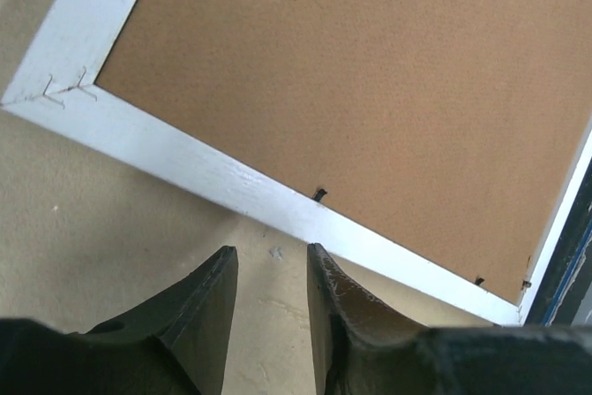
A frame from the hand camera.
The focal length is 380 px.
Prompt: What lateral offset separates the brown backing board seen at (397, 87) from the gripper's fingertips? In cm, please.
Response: right: 6

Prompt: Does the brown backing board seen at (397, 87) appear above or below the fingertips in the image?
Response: above

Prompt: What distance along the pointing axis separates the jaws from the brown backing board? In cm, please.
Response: 9

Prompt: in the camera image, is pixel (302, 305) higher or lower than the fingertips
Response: lower

